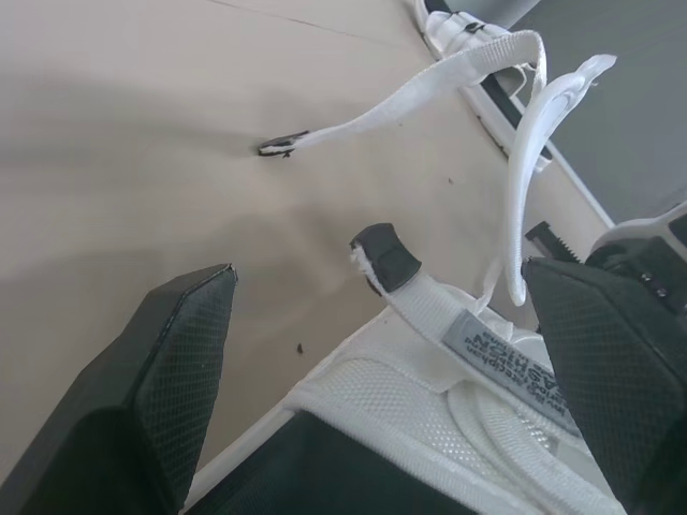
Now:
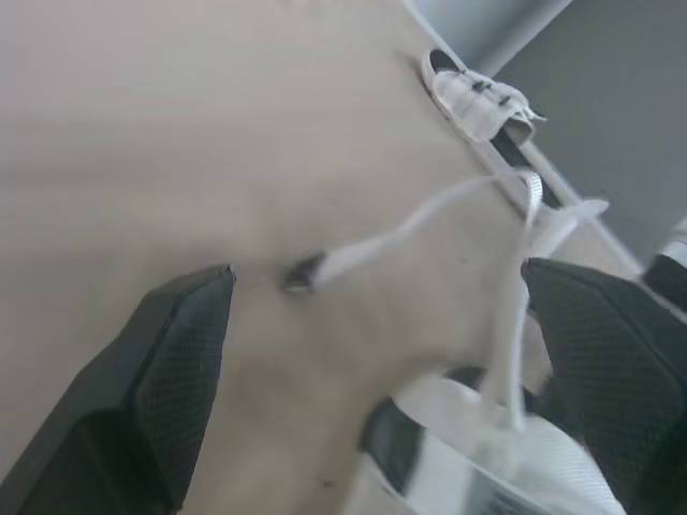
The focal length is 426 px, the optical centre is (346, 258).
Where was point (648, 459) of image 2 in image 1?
on the gripper
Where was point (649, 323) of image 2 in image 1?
on the gripper
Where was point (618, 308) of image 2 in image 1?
on the gripper
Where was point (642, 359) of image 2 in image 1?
on the gripper
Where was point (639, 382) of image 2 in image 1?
on the gripper
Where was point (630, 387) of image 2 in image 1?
on the gripper
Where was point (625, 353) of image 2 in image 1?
on the gripper
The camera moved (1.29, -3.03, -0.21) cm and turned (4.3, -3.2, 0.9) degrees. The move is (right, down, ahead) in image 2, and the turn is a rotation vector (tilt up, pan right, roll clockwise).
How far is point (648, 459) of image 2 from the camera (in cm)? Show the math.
Match in image 1: it moves with the camera, so can't triangulate
Depth ≈ 6.3 cm
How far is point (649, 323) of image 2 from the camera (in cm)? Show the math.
Match in image 1: it moves with the camera, so can't triangulate
Depth ≈ 6.7 cm
